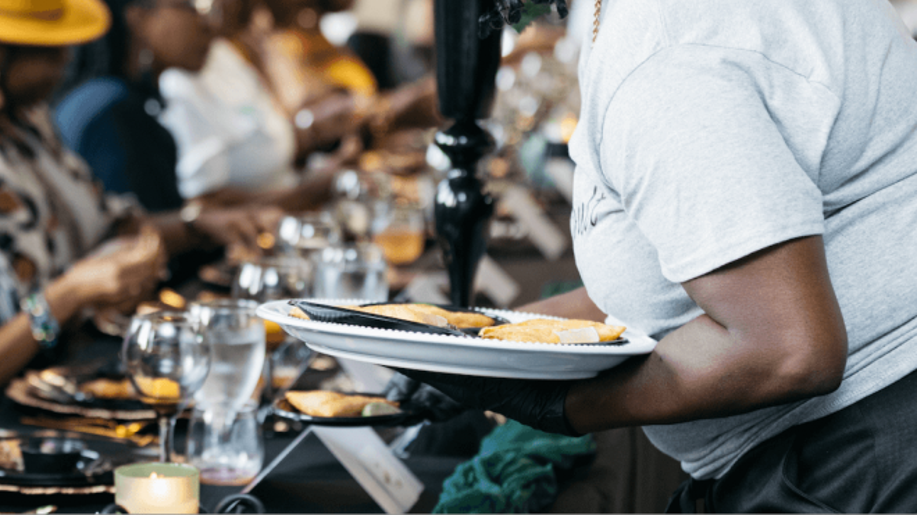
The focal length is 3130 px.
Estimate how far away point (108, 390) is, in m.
3.151
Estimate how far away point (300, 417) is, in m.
2.776
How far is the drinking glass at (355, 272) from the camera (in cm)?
330.1
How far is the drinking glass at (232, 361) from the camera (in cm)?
287.6
